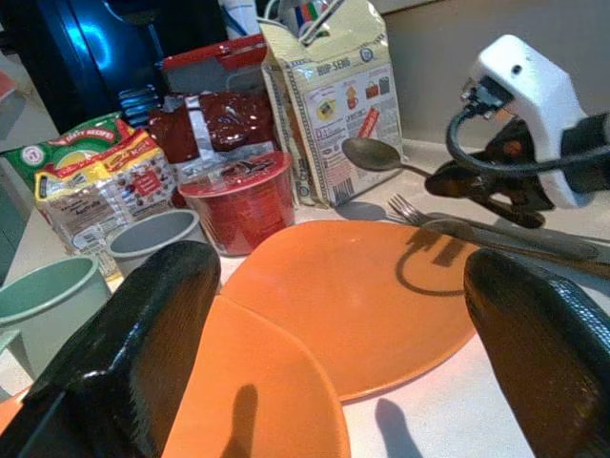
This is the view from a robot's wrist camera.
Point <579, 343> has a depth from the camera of 6 cm.
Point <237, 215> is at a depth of 40 cm.
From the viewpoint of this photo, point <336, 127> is 45 cm away.
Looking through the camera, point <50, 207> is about 40 cm away.
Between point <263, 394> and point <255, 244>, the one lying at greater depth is point <255, 244>.
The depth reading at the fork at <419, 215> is 40 cm.
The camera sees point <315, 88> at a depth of 42 cm.
